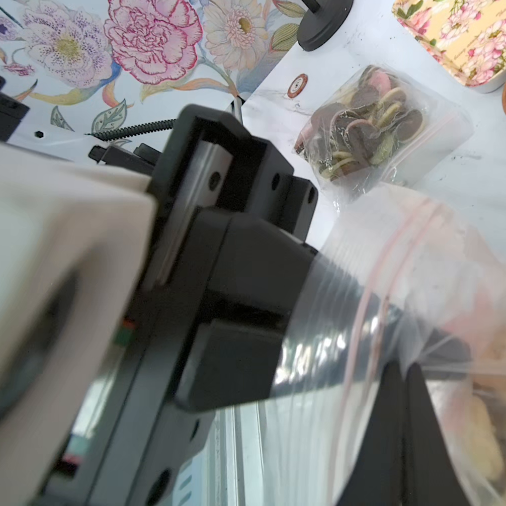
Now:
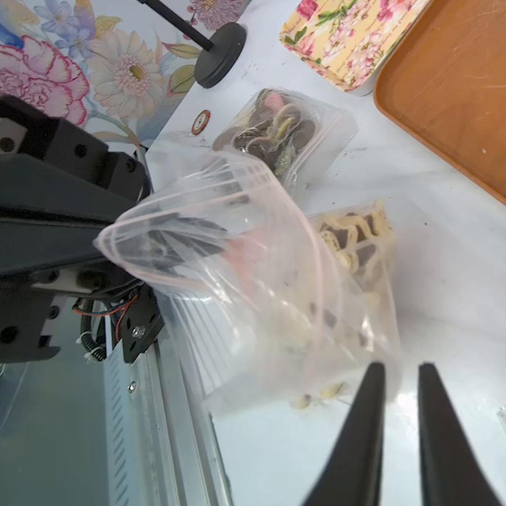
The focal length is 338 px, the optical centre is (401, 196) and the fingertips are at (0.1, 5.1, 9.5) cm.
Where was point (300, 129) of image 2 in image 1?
[407, 120]
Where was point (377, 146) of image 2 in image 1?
[498, 158]
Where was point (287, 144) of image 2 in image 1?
[391, 134]
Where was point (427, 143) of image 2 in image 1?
out of view
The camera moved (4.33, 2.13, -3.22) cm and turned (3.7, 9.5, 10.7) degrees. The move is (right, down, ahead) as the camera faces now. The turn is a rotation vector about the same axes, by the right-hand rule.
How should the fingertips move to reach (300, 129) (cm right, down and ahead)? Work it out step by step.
Same point in image 1: (407, 120)
Lens distortion: small
Without the rotation = (407, 120) rotated by (-3.7, -9.5, -10.7) degrees = (339, 147)
Parallax in x = 339 − 300 = 39 px
Pixels from centre = 339 − 401 = -62 px
Depth = (focal length × move right − pixels from centre × move ahead) ÷ parallax = (338 × 4.33 − (-62) × (-3.22)) ÷ 39 = (1463.54 − 199.64) ÷ 39 = 1263.9 ÷ 39 = 32.4 cm
Right of the camera ≈ -9.7 cm
Down from the camera ≈ -5.9 cm
From the fingertips = (right, down, depth) − fingertips = (-9.7, -5.9, 32.4) − (0.1, 5.1, 9.5) = (-9.8, -11.0, 22.9) cm
Is that point where the fingertips would close? no
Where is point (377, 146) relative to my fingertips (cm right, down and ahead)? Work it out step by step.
Same point in image 1: (498, 158)
Lens distortion: small
Without the rotation = (498, 158) rotated by (-3.7, -9.5, -10.7) degrees = (433, 169)
Parallax in x = 433 − 377 = 56 px
Pixels from centre = 433 − 401 = 32 px
Depth = (focal length × move right − pixels from centre × move ahead) ÷ parallax = (338 × 4.33 − 32 × (-3.22)) ÷ 56 = (1463.54 − (-103.04)) ÷ 56 = 1566.58 ÷ 56 = 28.0 cm
Right of the camera ≈ -2.0 cm
Down from the camera ≈ -3.8 cm
From the fingertips = (right, down, depth) − fingertips = (-2.0, -3.8, 28.0) − (0.1, 5.1, 9.5) = (-2.1, -8.9, 18.5) cm
Is that point where the fingertips would close? no
